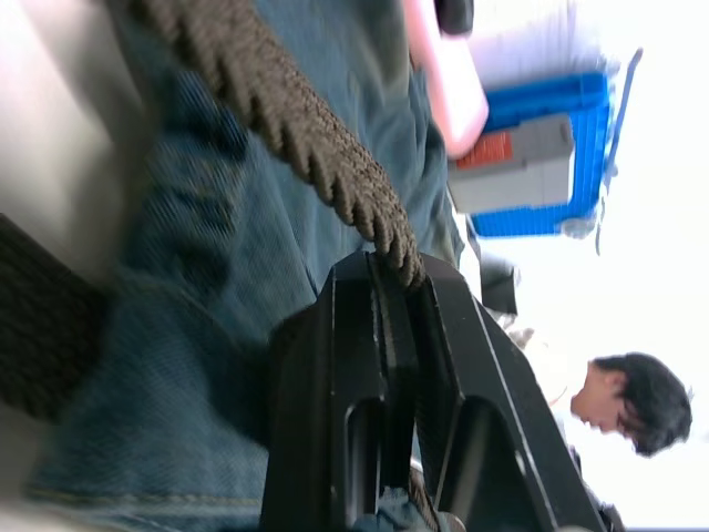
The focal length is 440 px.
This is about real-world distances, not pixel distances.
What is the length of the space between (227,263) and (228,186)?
0.064ft

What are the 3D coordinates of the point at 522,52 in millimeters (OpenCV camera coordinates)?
(252, -316, 642)

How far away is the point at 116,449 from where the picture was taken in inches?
2.97

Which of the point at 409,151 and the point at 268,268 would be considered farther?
the point at 409,151

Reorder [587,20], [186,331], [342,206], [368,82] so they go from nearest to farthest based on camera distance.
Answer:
1. [342,206]
2. [186,331]
3. [368,82]
4. [587,20]

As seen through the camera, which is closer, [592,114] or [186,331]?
[186,331]

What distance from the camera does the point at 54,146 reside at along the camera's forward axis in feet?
0.30

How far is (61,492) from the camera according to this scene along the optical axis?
0.07 meters

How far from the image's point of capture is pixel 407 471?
2.58 inches

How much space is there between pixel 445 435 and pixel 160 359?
0.190 feet

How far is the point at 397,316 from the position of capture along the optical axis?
0.07m

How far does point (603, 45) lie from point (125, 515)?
0.77 metres

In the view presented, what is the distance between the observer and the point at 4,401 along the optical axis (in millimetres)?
75

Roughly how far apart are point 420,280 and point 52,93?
0.09m

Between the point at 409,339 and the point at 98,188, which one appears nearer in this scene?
the point at 409,339

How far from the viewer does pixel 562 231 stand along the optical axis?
906mm

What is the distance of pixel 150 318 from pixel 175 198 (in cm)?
2.9

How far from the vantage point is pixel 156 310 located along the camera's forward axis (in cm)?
9.0

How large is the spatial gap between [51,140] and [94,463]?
6.6 centimetres

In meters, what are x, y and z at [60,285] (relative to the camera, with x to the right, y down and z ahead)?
(-0.059, 0.004, 0.086)

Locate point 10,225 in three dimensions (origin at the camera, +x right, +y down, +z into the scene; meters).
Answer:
(-0.066, -0.007, 0.081)

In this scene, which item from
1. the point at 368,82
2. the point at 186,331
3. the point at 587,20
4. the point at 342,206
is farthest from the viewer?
the point at 587,20

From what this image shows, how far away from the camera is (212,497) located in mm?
91
